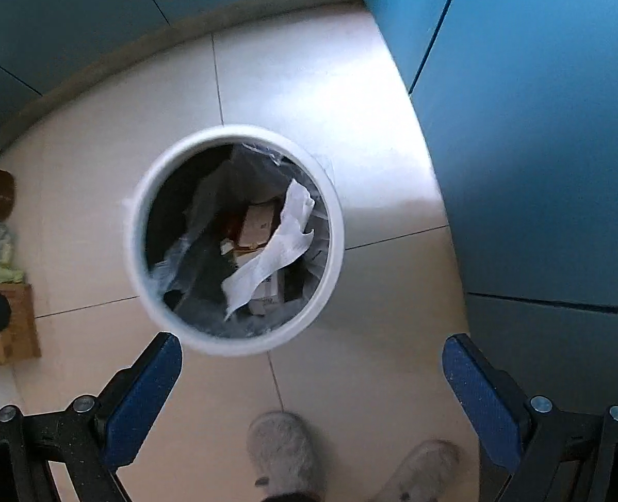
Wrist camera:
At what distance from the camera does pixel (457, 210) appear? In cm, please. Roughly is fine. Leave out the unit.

43

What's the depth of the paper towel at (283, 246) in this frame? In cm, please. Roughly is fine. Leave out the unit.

36

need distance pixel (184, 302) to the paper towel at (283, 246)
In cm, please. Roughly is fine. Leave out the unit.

13

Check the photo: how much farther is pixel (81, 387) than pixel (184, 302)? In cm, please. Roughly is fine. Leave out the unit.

22

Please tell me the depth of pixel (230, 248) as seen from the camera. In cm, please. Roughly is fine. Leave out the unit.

45

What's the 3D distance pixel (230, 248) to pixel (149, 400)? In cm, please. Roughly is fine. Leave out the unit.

38

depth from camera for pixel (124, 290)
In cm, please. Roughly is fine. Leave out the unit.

57

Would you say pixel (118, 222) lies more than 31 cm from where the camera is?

Yep

